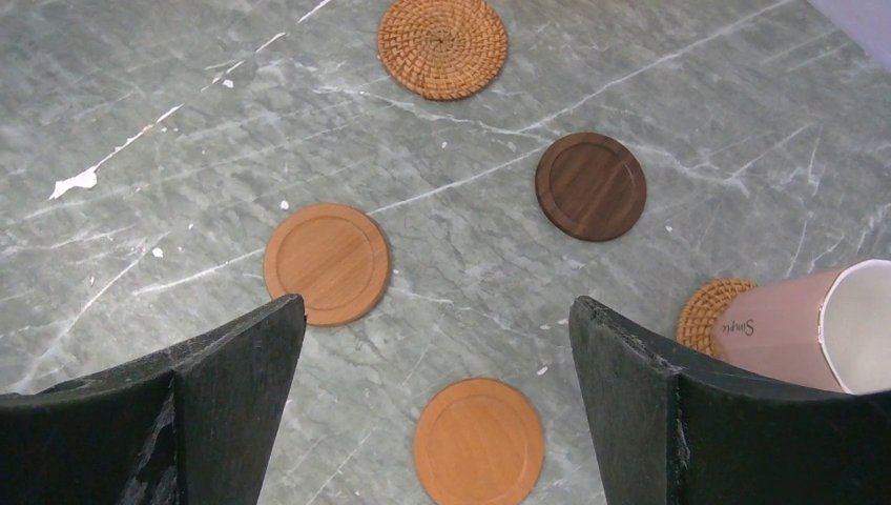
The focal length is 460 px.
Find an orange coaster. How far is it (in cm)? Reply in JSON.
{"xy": [477, 436], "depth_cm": 31.4}
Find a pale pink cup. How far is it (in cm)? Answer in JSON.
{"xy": [803, 330], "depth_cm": 23.9}
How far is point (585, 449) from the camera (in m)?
0.321
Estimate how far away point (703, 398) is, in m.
0.070
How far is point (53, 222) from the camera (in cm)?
32.5
